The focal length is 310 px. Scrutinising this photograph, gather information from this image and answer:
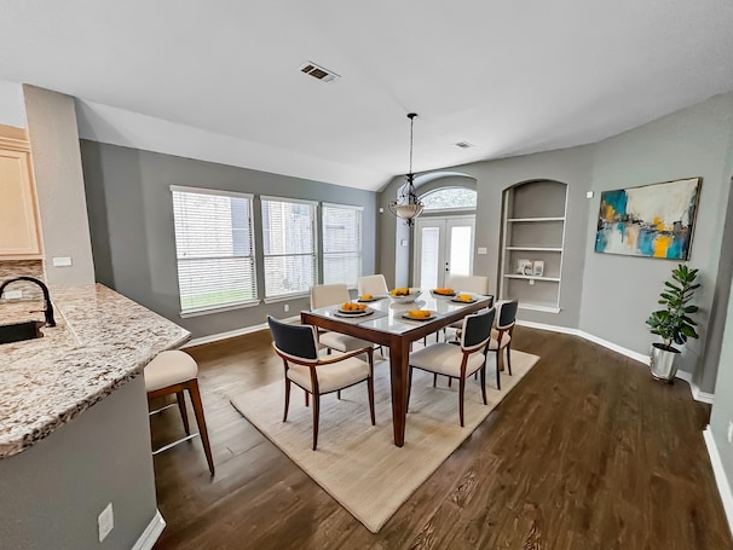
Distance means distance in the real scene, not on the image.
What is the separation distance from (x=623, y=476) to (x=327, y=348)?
2.44 metres

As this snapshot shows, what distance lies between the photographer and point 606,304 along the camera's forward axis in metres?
4.13

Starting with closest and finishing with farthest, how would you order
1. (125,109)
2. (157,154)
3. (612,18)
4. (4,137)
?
1. (612,18)
2. (4,137)
3. (125,109)
4. (157,154)

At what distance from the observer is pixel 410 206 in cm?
334

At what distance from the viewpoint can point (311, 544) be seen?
1.49 m

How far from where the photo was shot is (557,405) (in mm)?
2714

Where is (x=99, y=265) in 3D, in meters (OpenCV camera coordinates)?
(-3.02, -0.11, 3.50)

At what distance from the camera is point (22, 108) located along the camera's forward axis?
2.69 meters

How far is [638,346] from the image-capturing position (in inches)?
146

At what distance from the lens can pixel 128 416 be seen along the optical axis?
1.33m

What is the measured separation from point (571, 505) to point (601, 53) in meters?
2.99

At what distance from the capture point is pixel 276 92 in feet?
9.36

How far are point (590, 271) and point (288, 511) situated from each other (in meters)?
4.70

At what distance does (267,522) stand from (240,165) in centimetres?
429

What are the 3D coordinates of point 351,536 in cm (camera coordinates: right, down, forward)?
(-8, 130, 153)

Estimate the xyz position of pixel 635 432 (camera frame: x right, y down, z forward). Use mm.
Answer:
(2054, 1200, 2345)

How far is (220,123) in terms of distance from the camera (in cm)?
353

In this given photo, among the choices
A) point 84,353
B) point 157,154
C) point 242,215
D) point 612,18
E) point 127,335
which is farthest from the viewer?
point 242,215

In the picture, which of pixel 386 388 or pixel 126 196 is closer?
pixel 386 388

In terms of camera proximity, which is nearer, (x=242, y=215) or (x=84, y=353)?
(x=84, y=353)

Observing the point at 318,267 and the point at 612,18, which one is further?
the point at 318,267

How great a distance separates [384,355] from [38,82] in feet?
13.7

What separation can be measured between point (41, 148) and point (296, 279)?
11.2 ft
